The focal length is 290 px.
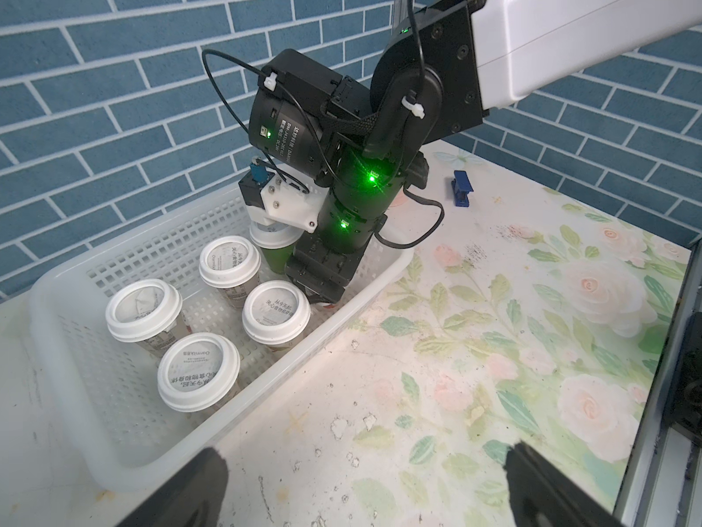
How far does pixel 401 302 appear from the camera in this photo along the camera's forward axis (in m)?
0.424

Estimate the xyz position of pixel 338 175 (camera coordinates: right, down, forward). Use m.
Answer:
(-0.010, -0.067, 0.249)

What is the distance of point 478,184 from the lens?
61.6 centimetres

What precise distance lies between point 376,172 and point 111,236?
0.518 metres

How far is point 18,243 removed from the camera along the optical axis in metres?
0.448

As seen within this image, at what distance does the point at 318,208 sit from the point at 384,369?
0.199 metres

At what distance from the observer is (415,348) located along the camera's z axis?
0.378m

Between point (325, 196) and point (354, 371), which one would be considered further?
point (354, 371)

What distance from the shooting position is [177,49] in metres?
0.471

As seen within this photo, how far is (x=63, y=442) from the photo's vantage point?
1.048 feet

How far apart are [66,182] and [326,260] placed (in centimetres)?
43.0

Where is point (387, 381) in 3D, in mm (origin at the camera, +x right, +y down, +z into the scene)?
(45, 136, 351)

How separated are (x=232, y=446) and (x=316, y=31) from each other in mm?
682

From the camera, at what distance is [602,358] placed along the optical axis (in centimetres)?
36.8

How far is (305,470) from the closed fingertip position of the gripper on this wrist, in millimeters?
253

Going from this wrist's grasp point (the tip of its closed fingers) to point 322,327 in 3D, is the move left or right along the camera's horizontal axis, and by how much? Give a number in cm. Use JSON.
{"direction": "left", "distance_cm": 3.2}

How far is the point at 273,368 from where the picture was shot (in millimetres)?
260

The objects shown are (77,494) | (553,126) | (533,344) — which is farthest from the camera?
(553,126)

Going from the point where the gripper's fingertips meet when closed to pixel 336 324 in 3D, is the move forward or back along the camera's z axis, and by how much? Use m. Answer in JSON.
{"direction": "forward", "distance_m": 0.196}

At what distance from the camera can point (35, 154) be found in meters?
0.419

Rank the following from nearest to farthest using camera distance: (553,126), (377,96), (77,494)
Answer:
(377,96) < (77,494) < (553,126)

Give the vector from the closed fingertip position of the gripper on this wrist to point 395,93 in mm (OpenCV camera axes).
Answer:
(23, -152, 92)

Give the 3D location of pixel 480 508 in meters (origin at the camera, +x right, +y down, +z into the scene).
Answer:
(0.127, 0.225, 0.270)

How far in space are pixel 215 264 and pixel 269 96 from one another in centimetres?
22.1

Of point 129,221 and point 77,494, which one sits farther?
point 129,221

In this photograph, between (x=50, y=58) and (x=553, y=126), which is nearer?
(x=50, y=58)

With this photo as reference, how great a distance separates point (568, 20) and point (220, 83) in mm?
536
